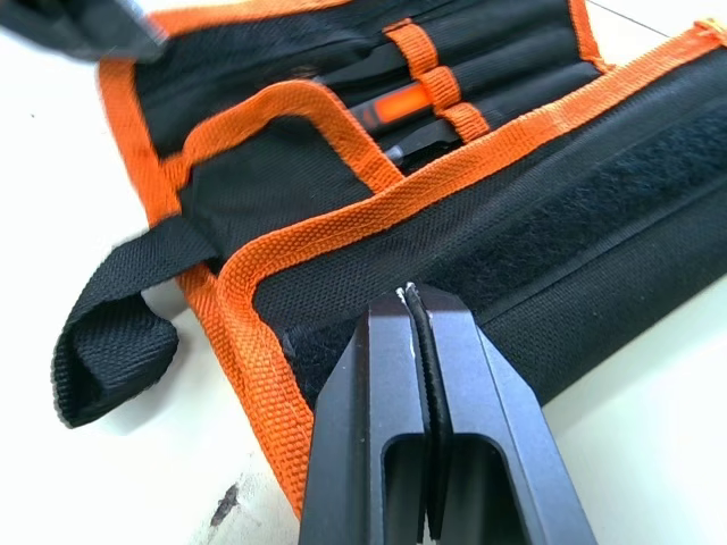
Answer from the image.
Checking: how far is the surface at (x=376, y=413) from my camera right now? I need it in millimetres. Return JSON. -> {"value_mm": 60}
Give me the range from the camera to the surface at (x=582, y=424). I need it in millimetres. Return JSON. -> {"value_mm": 95}
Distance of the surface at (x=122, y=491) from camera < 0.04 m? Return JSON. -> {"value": false}
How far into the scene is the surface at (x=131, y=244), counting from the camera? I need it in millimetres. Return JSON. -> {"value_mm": 112}
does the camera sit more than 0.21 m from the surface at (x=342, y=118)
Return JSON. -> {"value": false}
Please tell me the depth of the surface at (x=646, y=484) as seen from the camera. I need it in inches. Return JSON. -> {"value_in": 3.5}
